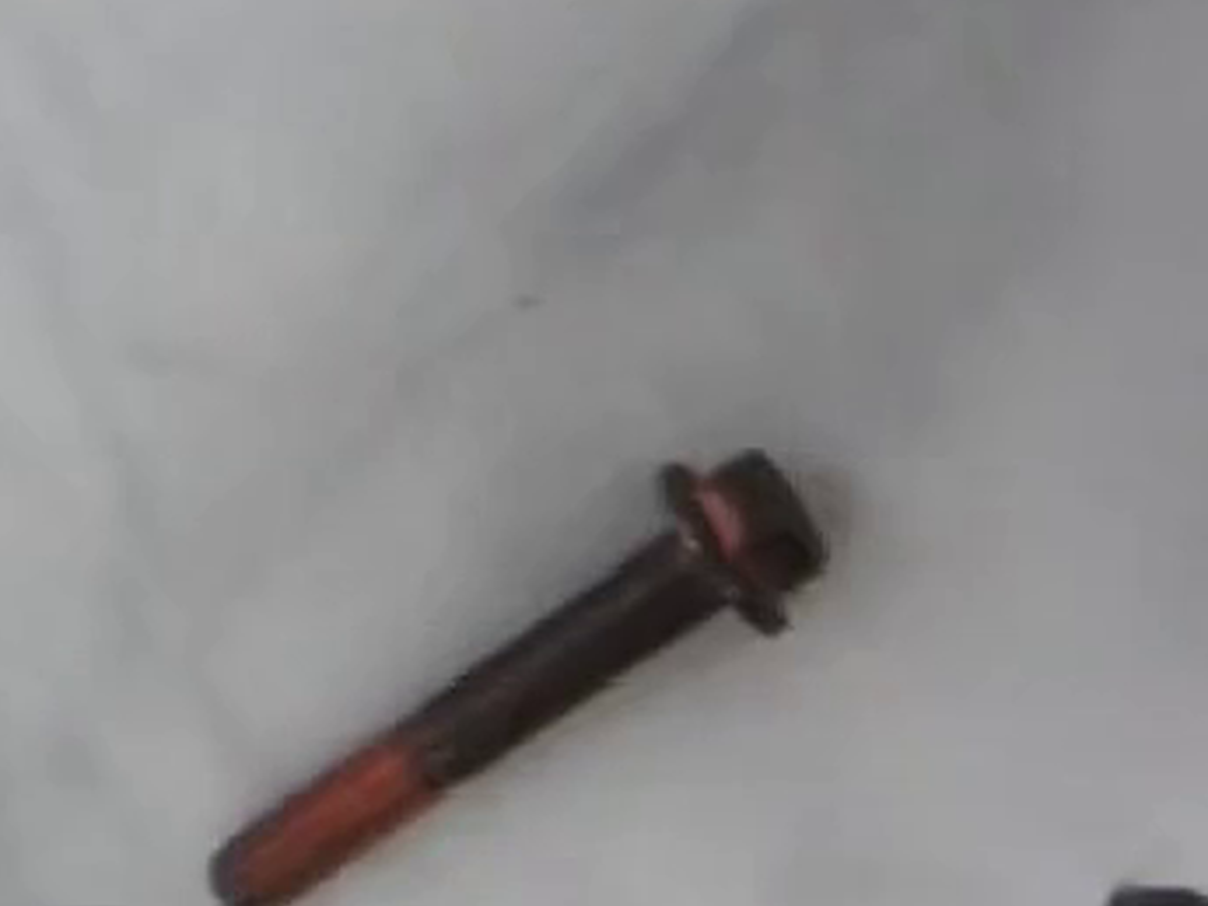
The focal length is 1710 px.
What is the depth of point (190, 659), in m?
0.199
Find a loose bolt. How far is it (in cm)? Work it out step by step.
Location: (519, 680)
Edge pixels: (285, 794), (804, 503)
Size in pixels = √((804 − 285)² + (794 − 503)²) = 595 px
Physical size ≈ 7.0 cm
Depth = focal length × physical size / size in pixels = 1710 × 7.0 / 595 = 20.1 cm
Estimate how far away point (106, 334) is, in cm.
19.5
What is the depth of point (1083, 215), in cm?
18.4
